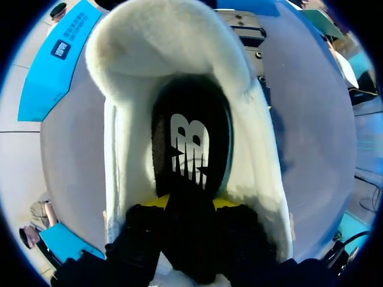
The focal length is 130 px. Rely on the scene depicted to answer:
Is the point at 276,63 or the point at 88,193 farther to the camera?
the point at 88,193

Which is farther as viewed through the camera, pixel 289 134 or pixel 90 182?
pixel 90 182

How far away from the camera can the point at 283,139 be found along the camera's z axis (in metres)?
0.118

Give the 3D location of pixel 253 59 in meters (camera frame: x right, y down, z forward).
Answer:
(0.045, -0.063, 0.067)

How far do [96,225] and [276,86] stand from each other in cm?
38.5

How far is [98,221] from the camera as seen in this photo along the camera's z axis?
0.164 metres

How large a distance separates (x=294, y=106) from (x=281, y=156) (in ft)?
0.218

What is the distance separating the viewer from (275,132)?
0.392ft

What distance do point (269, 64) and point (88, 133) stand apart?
28.5cm

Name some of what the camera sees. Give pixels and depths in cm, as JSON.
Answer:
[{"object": "black insole", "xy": [192, 137], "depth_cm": 9.3}]

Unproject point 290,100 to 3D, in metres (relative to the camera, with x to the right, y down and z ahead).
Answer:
(0.124, -0.057, 0.113)

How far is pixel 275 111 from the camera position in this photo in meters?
0.118

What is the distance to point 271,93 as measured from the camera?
0.117 meters

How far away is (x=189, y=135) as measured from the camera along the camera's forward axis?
0.093m

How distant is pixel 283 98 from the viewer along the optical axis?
11.5 cm

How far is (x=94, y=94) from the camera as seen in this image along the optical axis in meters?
0.152
